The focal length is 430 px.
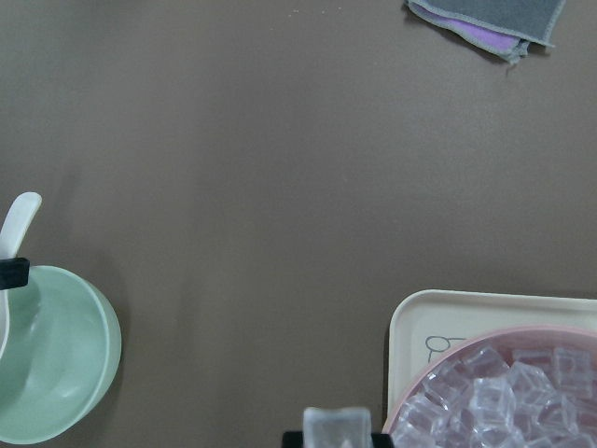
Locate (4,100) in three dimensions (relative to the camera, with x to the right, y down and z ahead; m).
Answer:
(-0.320, -0.132, 0.465)

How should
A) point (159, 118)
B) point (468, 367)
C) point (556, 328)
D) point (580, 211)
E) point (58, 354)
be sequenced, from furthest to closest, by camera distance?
point (159, 118) → point (58, 354) → point (580, 211) → point (468, 367) → point (556, 328)

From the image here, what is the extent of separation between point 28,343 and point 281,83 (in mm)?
333

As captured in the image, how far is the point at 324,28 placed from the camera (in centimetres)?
42.4

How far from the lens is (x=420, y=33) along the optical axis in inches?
16.01

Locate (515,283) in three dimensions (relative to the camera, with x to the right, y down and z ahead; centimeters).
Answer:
(17.3, 4.9, 34.7)

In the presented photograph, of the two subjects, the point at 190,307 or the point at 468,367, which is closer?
the point at 468,367

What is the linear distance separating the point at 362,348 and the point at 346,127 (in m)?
0.196

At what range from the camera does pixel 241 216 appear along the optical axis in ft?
1.294

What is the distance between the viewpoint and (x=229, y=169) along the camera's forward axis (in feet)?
1.332

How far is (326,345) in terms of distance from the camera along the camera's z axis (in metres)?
0.358

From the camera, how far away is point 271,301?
0.373 m

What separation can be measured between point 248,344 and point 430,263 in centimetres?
16.8

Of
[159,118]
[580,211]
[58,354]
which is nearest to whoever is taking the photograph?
[580,211]

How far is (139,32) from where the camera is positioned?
45.7 cm

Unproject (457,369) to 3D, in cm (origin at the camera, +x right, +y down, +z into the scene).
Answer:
(10.2, 9.5, 27.8)

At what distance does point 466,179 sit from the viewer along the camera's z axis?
371mm

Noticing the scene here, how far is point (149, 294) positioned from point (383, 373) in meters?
0.215

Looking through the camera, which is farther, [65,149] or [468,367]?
[65,149]

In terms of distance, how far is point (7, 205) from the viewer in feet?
1.426

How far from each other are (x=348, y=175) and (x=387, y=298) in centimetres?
11.3

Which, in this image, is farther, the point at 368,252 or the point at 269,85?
the point at 269,85

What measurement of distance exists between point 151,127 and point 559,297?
0.394 meters
